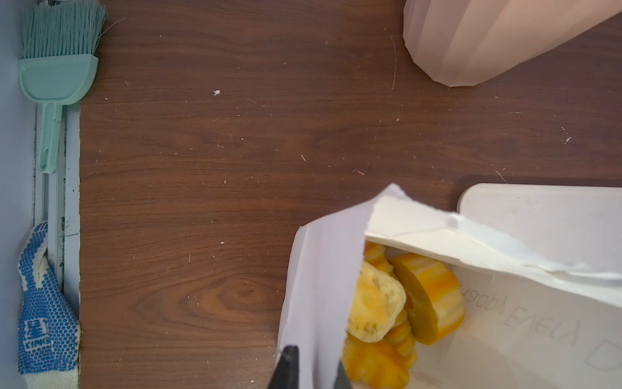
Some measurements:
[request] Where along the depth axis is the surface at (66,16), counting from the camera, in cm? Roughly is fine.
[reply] about 32 cm
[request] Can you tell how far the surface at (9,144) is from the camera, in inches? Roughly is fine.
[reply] about 12 in
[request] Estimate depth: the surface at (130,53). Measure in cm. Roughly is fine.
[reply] about 34 cm
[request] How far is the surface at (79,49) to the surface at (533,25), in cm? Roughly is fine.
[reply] about 49 cm
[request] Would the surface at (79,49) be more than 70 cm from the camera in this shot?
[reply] no
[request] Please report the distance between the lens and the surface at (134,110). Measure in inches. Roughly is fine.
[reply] about 13 in
